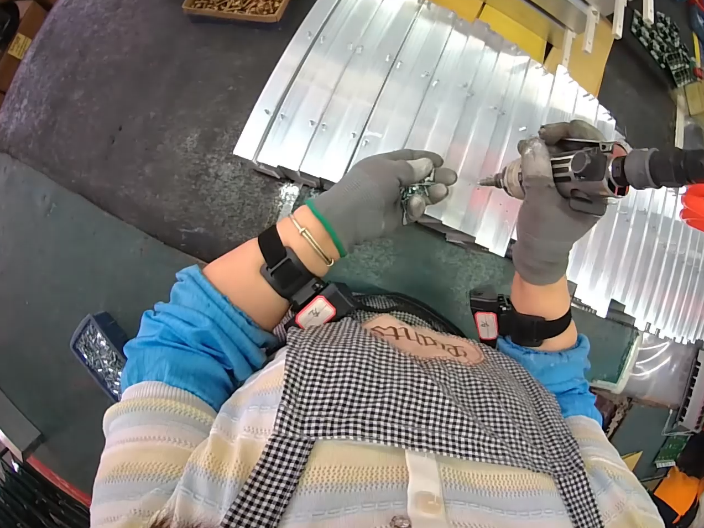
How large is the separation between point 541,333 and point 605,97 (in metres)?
0.58

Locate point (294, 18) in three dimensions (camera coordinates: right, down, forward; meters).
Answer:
(-0.103, -0.381, 0.426)

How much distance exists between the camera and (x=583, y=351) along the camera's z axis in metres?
0.28

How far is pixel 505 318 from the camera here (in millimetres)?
330

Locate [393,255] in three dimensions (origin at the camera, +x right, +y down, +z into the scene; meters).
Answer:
(0.060, -0.013, 0.494)

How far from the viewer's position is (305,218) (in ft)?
0.99

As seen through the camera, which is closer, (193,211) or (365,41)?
(365,41)

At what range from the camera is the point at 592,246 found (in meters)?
1.43

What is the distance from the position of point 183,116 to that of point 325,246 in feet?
1.12

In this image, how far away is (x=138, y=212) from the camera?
444 mm

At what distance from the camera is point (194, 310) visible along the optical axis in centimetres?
26.9

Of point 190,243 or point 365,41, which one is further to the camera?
point 190,243

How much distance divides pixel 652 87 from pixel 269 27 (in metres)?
0.88

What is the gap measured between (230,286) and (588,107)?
55.2 centimetres

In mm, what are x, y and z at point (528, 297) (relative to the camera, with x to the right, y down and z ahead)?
(164, 34, 289)

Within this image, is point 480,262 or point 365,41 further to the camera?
point 480,262

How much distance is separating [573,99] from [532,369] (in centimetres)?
39.8

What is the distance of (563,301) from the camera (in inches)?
11.28

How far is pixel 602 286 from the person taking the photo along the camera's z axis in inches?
58.60

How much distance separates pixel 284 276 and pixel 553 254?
0.24 meters

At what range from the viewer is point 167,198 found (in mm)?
446
